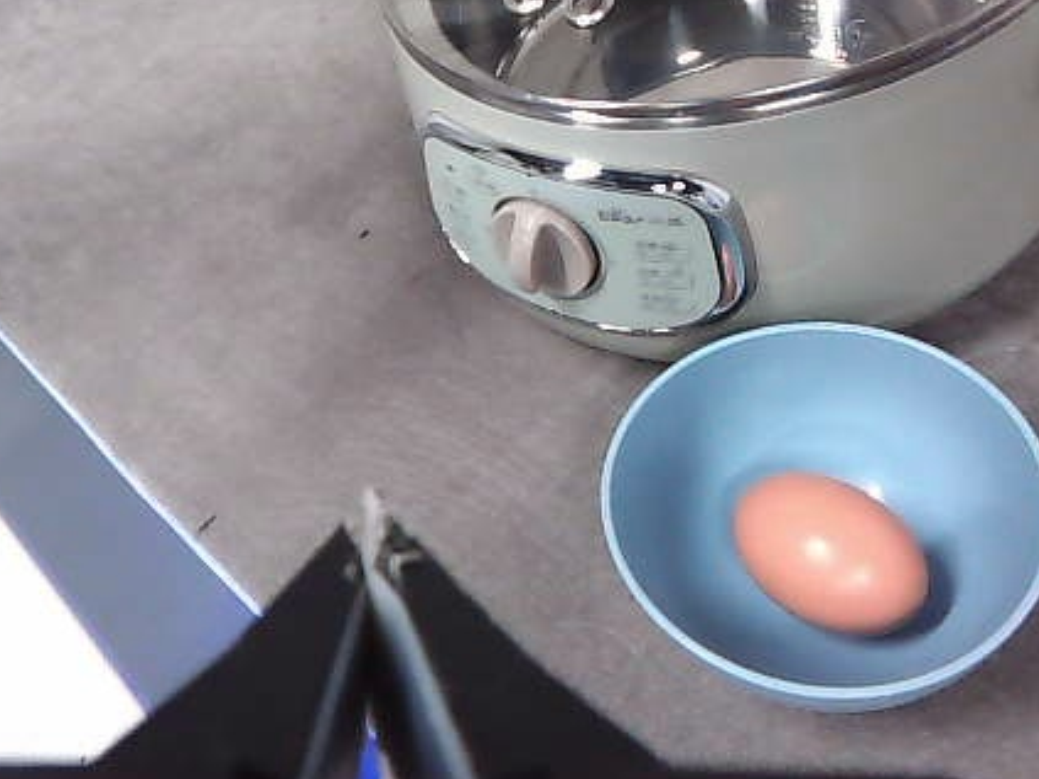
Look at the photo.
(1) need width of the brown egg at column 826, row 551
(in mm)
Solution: 42 millimeters.
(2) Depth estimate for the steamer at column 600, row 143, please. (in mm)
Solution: 327 millimeters.
